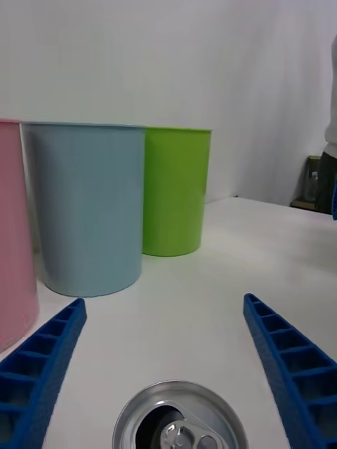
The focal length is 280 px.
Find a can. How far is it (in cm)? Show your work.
Position in the image: (168, 414)
Endpoints: (120, 414), (236, 414)
Size in pixels = 236 - 120 = 116 px
Real size ≈ 4.9 cm
Depth = focal length × real size / size in pixels = 280 × 4.9 / 116 = 11.8 cm
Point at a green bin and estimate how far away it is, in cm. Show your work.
Position in the image: (175, 169)
Endpoints: (174, 255), (178, 128)
Size in pixels = √((178 - 174)² + (255 - 128)²) = 127 px
Real size ≈ 21.7 cm
Depth = focal length × real size / size in pixels = 280 × 21.7 / 127 = 47.8 cm
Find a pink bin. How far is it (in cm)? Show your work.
Position in the image: (19, 306)
Endpoints: (19, 123), (19, 338)
Size in pixels = 338 - 123 = 215 px
Real size ≈ 22.1 cm
Depth = focal length × real size / size in pixels = 280 × 22.1 / 215 = 28.8 cm
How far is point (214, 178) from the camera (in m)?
0.866
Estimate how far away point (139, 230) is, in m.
0.399
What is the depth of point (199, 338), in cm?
30.2
